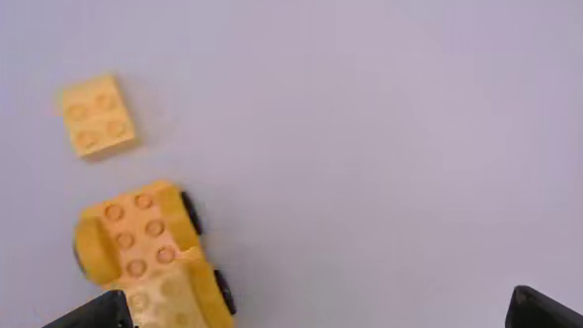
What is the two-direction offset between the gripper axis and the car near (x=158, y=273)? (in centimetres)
left 8.1 cm, down 5.9 cm

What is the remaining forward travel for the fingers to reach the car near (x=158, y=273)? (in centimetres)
8.1 cm

